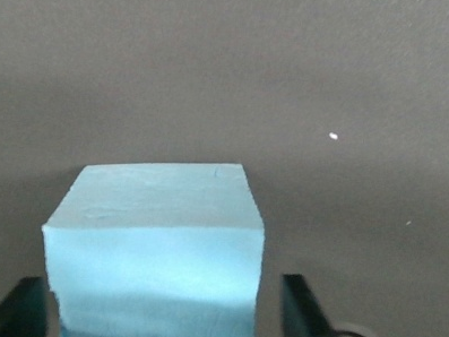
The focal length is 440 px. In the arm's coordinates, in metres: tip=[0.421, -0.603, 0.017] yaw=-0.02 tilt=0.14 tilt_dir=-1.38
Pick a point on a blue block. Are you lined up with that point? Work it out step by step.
Blue block: at (155, 295)
Spot straight below the gripper: (164, 307)
Offset right in the image ≈ -0.001 m
Offset up in the image ≈ 0.028 m
Image right, in the arm's axes = (cos(yaw), sin(yaw)) = (cos(-0.02), sin(-0.02)) = (1.000, -0.020)
Image up, in the arm's axes = (-sin(yaw), cos(yaw)) = (0.020, 1.000)
Move = offset right * image right + offset up * image up = -0.001 * (1.000, -0.020) + 0.028 * (0.020, 1.000) = (0.000, 0.028) m
Target = tip + move = (0.421, -0.603) + (0.000, 0.028) = (0.421, -0.575) m
Length of the move = sqrt(0.000^2 + 0.028^2) = 0.028 m
Lined up (within 0.02 m)? 0.028 >= 0.02, so no
